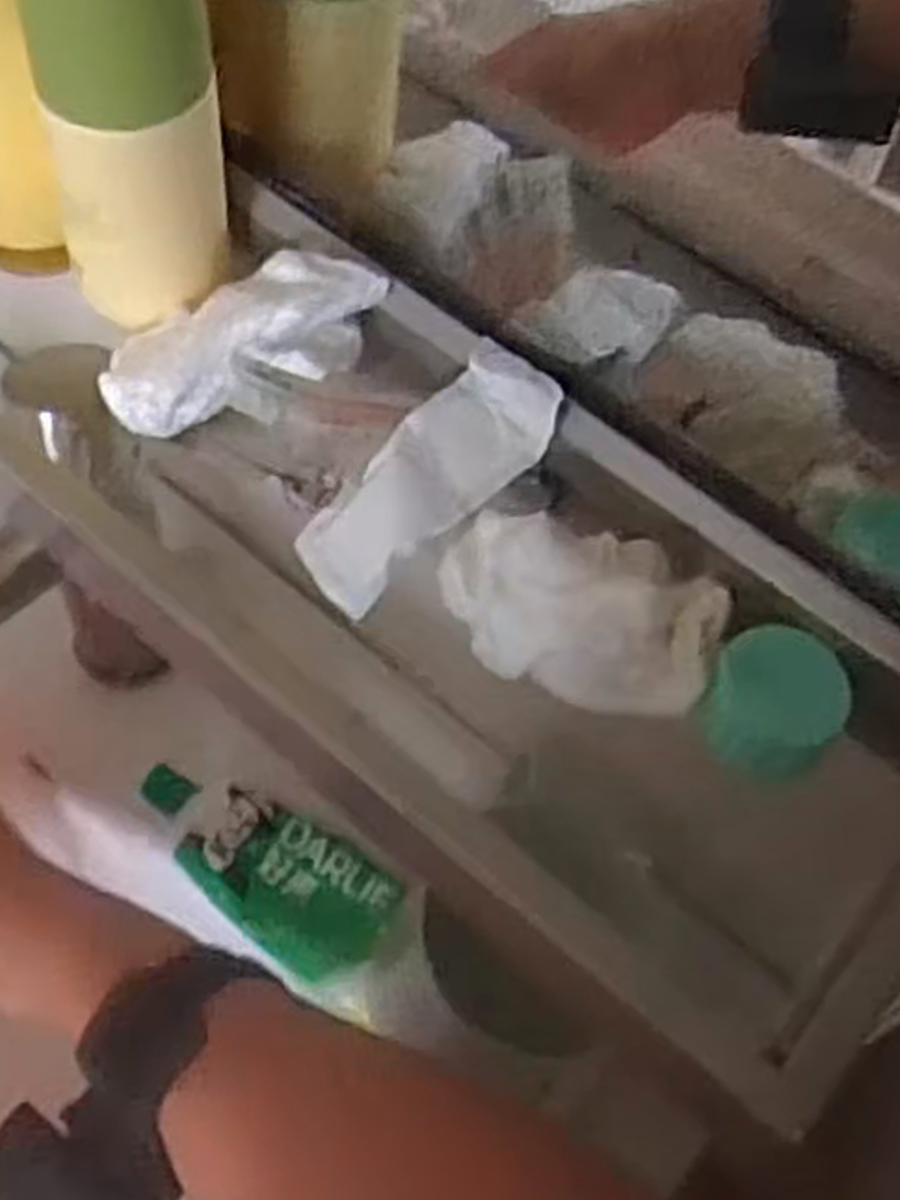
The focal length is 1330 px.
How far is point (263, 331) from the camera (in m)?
0.346
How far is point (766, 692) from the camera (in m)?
0.302
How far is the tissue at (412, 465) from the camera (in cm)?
33.5
